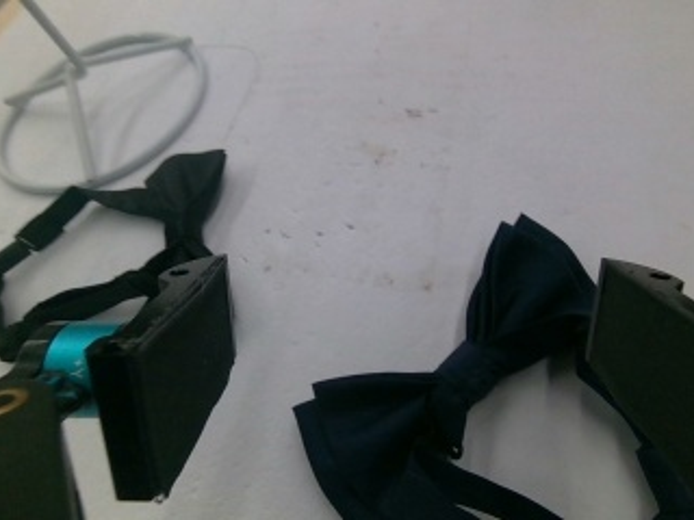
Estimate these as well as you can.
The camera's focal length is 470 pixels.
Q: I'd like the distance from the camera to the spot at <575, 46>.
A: About 240 mm from the camera.
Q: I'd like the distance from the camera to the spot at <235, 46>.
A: About 301 mm from the camera.
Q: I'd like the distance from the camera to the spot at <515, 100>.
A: About 229 mm from the camera.
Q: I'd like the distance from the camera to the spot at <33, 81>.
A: About 327 mm from the camera.
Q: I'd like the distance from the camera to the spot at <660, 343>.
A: About 78 mm from the camera.
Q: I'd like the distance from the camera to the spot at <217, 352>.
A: About 98 mm from the camera.
